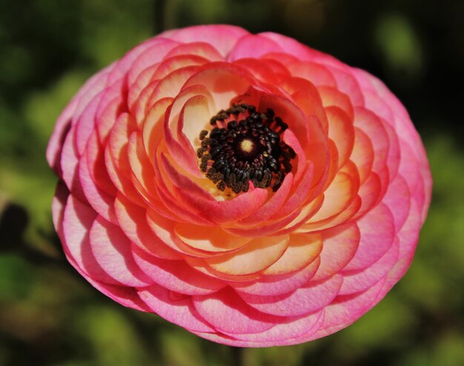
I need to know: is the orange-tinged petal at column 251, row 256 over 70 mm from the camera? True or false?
true
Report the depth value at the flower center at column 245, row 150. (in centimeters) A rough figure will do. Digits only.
20
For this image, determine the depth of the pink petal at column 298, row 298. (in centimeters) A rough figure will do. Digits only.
18
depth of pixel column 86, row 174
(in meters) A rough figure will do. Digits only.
0.19
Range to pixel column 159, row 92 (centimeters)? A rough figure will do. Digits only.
19
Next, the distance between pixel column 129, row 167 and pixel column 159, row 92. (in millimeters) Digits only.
18
